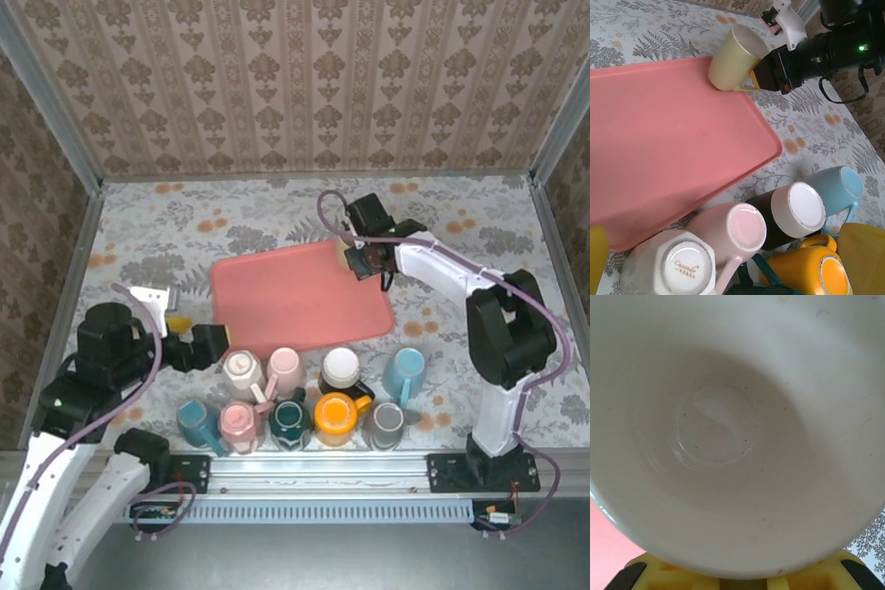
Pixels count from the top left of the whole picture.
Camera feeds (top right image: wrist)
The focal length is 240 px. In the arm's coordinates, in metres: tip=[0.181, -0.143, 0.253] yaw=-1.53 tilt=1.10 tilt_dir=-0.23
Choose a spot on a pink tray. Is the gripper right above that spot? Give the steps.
Pink tray: pixel (642, 135)
Where the gripper would land: (644, 272)
Error right in the image ≈ -0.015 m
Error up in the image ≈ 0.198 m
Image right, in the arm's axes = (cos(yaw), sin(yaw)) = (cos(-1.53), sin(-1.53)) = (0.041, -0.999)
Image up, in the arm's axes = (-sin(yaw), cos(yaw)) = (0.999, 0.041)
Move = error right × image right + error up × image up = -0.015 × (0.041, -0.999) + 0.198 × (0.999, 0.041) = (0.197, 0.023) m
New position = tip + move = (0.181, -0.143) + (0.197, 0.023) = (0.378, -0.120) m
Length of the move = √(0.197² + 0.023²) = 0.198 m
Lined up (within 0.02 m)? 0.198 ≥ 0.02, so no
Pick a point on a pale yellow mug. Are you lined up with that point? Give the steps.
Pale yellow mug: pixel (732, 59)
Where the gripper would land: (644, 272)
Error right in the image ≈ 0.103 m
Error up in the image ≈ 0.350 m
Image right, in the arm's axes = (cos(yaw), sin(yaw)) = (cos(-1.53), sin(-1.53)) = (0.041, -0.999)
Image up, in the arm's axes = (-sin(yaw), cos(yaw)) = (0.999, 0.041)
Move = error right × image right + error up × image up = 0.103 × (0.041, -0.999) + 0.350 × (0.999, 0.041) = (0.354, -0.089) m
New position = tip + move = (0.181, -0.143) + (0.354, -0.089) = (0.535, -0.232) m
Length of the move = √(0.354² + (-0.089)²) = 0.365 m
Lined up (within 0.02 m)? 0.365 ≥ 0.02, so no
